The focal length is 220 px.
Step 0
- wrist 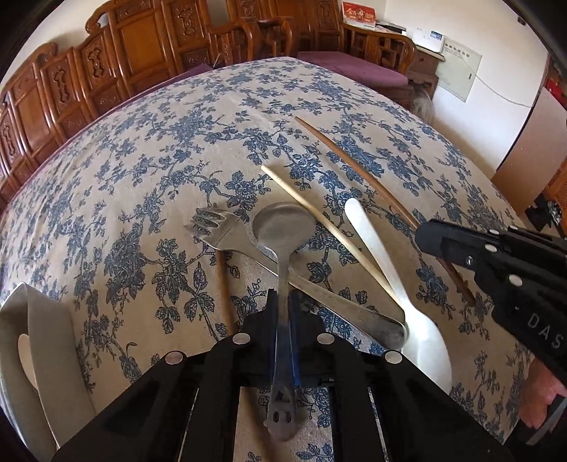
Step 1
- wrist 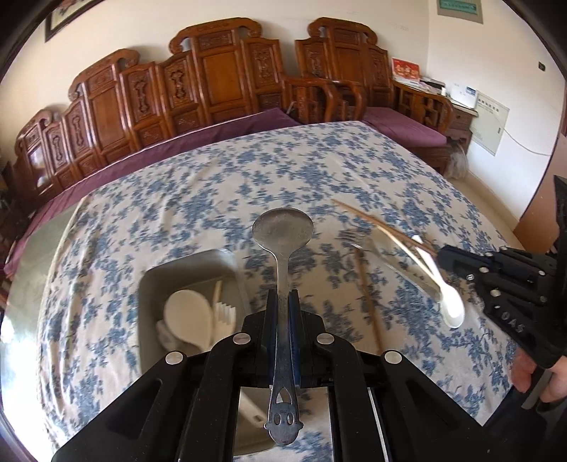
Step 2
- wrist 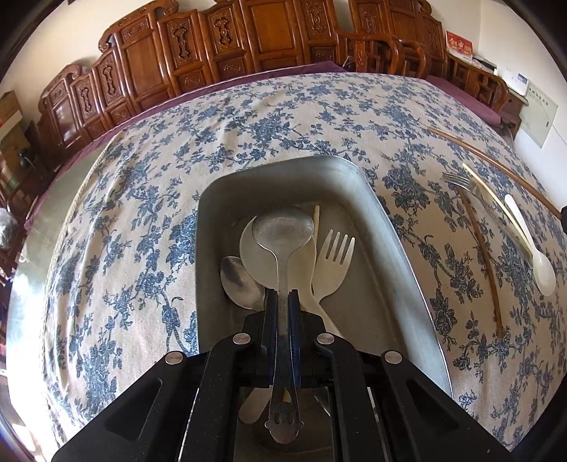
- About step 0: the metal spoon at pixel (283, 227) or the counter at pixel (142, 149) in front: the metal spoon
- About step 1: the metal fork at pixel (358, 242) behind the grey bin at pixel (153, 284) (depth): 7.5 centimetres
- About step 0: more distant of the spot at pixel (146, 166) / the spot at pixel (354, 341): the spot at pixel (146, 166)
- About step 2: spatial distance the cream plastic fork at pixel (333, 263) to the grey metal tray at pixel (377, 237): 4.1 centimetres
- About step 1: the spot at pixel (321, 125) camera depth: 61.0 centimetres
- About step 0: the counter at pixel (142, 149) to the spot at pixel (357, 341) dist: 30.7 centimetres
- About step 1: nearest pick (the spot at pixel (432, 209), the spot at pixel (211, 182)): the spot at pixel (432, 209)
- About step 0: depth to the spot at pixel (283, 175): 18.4 centimetres
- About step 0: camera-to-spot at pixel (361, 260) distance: 14.2 centimetres
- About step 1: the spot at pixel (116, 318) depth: 23.1 centimetres
